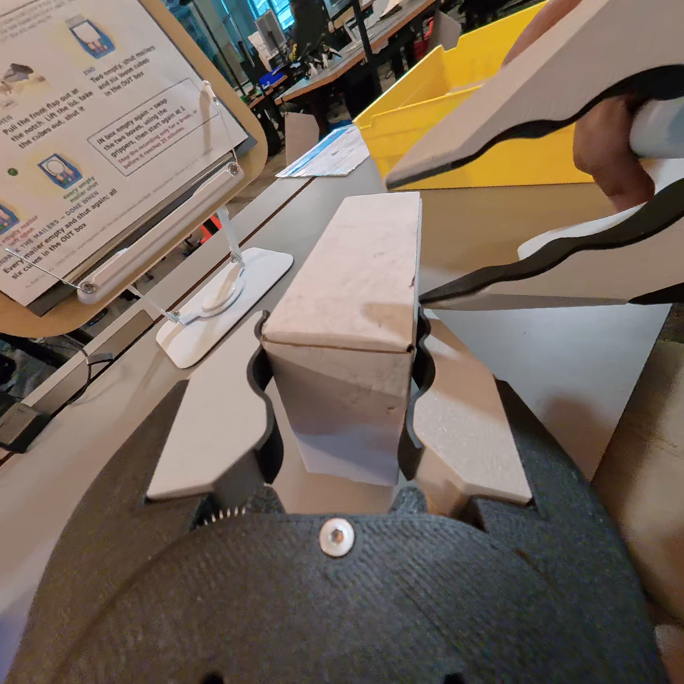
In this image, the depth of the stand at pixel x=171, y=227 is roughly 29.0 centimeters.
Weighing point x=20, y=382 against the paper sheet at pixel x=325, y=155 for camera distance, the nearer is the paper sheet at pixel x=325, y=155.
The yellow bin at pixel x=420, y=113 and the grey table at pixel x=537, y=370 differ in depth, and the closer of them is the grey table.
Checking point x=237, y=84 against point x=501, y=148, the farther from the camera turns out to be point x=237, y=84.
Checking point x=176, y=314 against point x=280, y=68, the one with less depth is point x=176, y=314.
The distance from the camera to point x=386, y=381 comes out to 10.1 centimeters.
